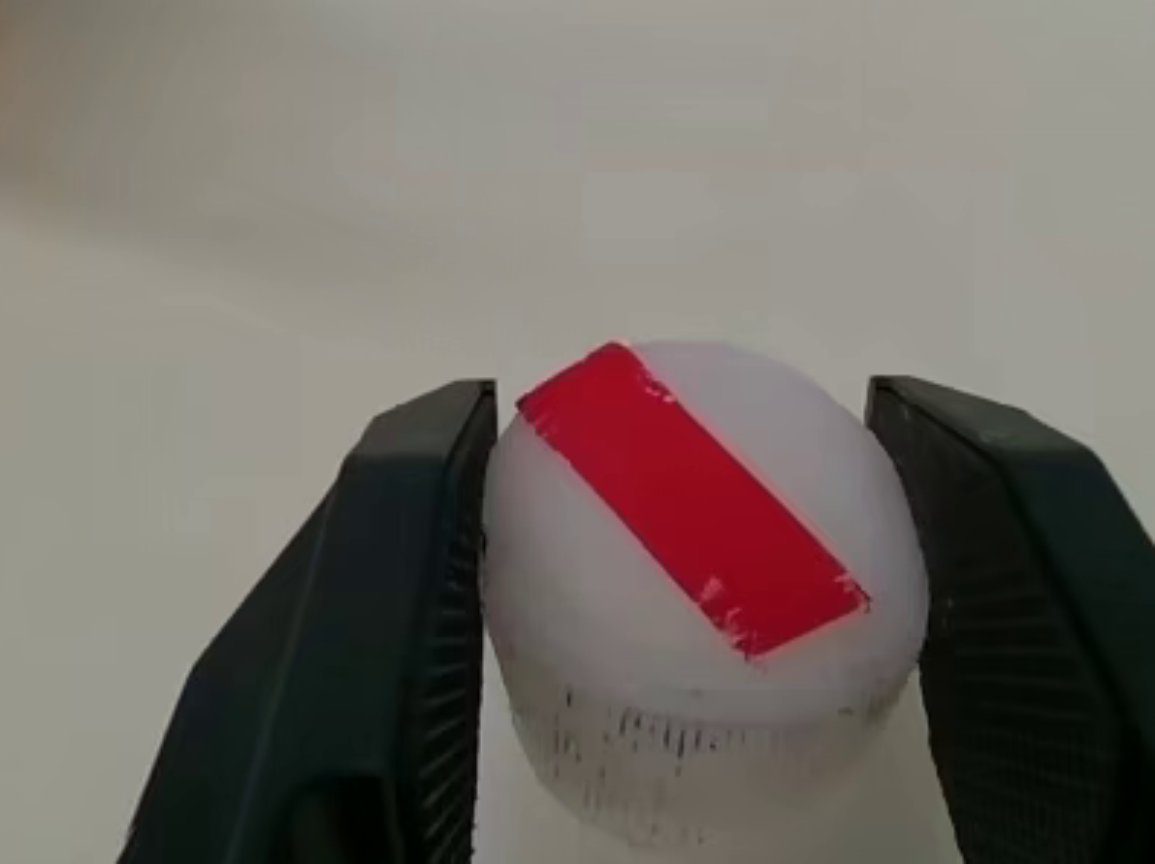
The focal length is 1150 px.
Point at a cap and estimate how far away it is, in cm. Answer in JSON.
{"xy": [699, 589], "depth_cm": 7.6}
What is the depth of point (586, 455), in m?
0.084
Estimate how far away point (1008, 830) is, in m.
0.071
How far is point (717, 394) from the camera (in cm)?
8.7
